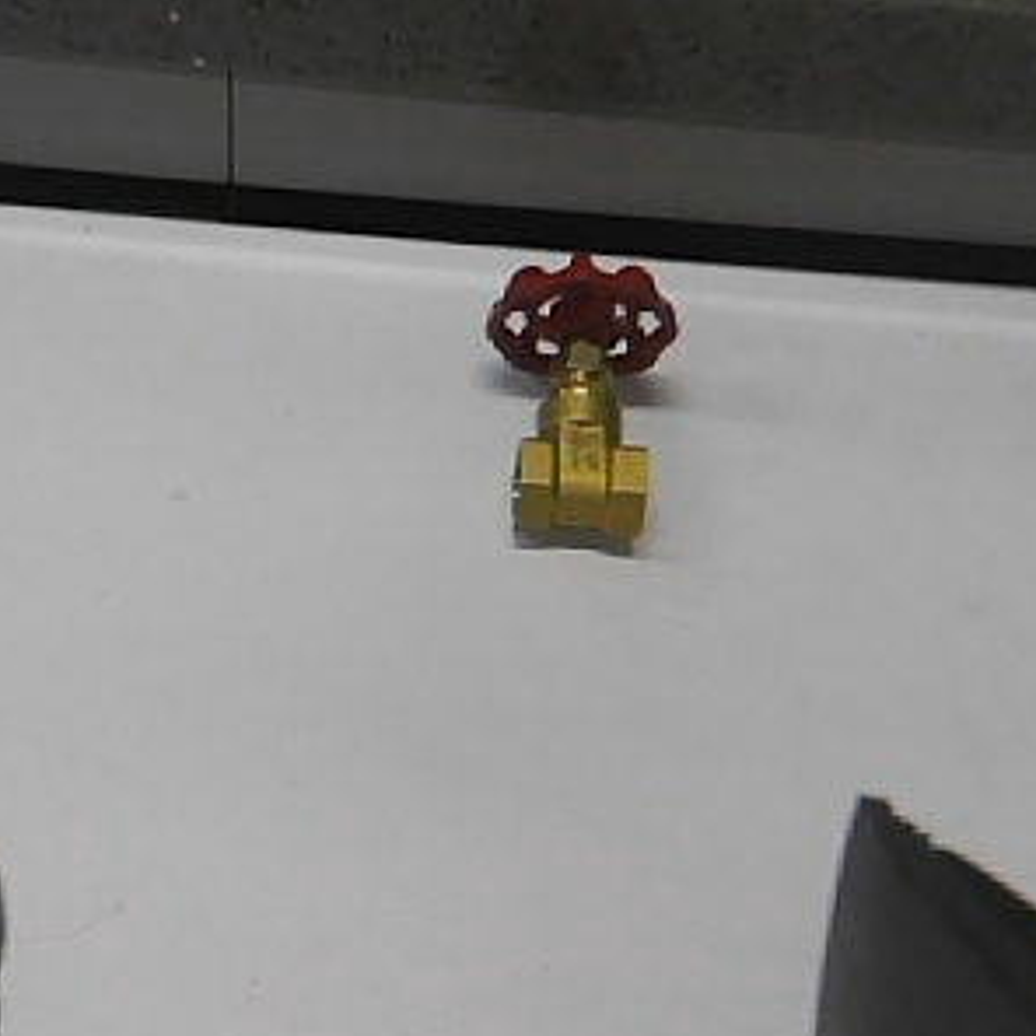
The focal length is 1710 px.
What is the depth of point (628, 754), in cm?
41.3
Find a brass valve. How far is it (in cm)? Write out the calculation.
Pixel: (575, 323)
Edge pixels: (547, 533), (593, 264)
Span in the image = √((593 − 547)² + (533 − 264)²) = 273 px
Physical span ≈ 7.3 cm
Depth = focal length × physical span ÷ span in the image = 1710 × 7.3 ÷ 273 = 45.7 cm
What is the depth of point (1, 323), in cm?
49.8
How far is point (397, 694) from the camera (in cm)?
42.0
